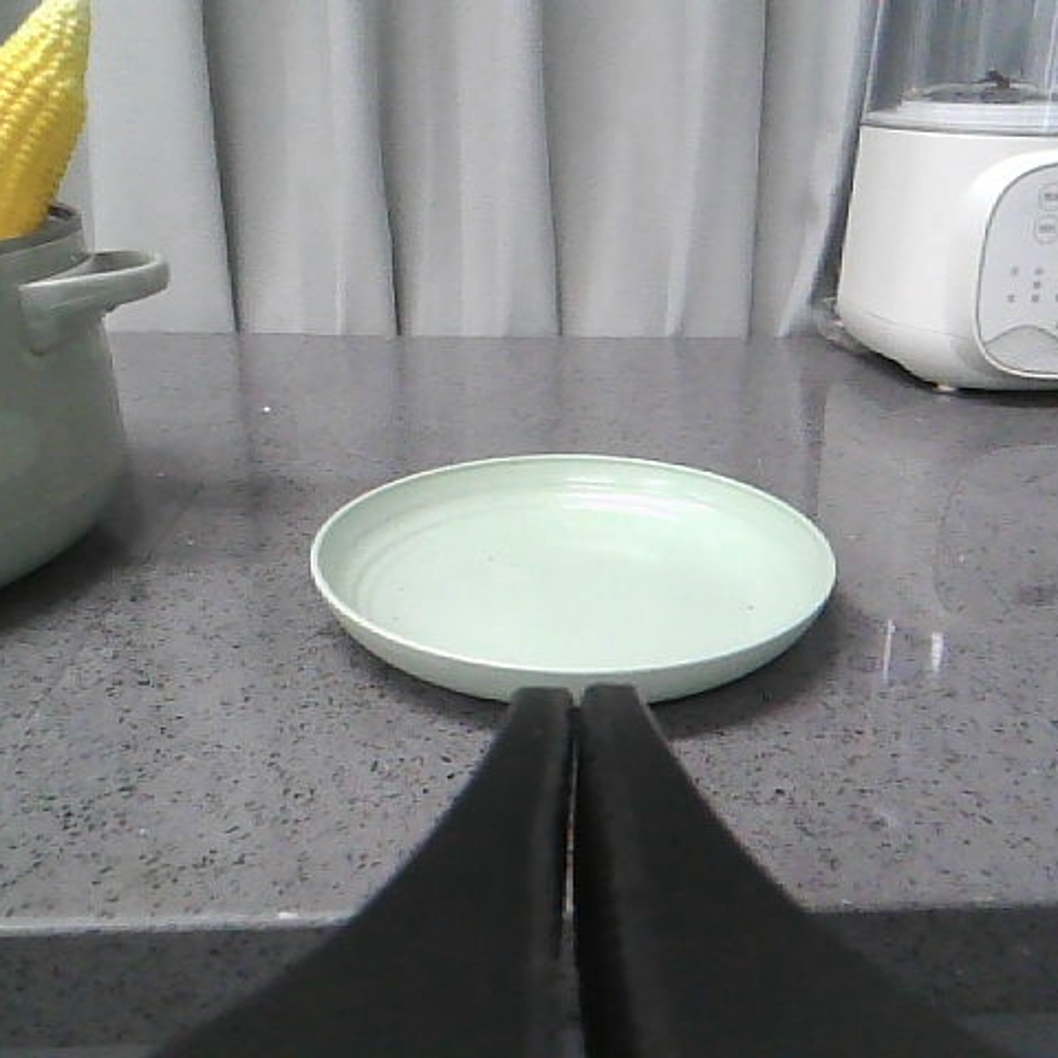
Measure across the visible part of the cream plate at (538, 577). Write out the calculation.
True span ~ 19.0 cm
Endpoints: (314, 577), (834, 577)
Span in pixels = 834 - 314 = 520 px
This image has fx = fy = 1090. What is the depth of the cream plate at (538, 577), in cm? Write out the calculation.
Distance from the camera = focal length * true span / span in pixels = 1090 * 19.0 / 520 = 39.8 cm
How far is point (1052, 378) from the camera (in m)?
0.70
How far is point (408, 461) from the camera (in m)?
0.59
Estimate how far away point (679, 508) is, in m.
0.49
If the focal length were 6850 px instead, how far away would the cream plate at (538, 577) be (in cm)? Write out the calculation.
Distance from the camera = focal length * true span / span in pixels = 6850 * 19.0 / 520 = 250.3 cm
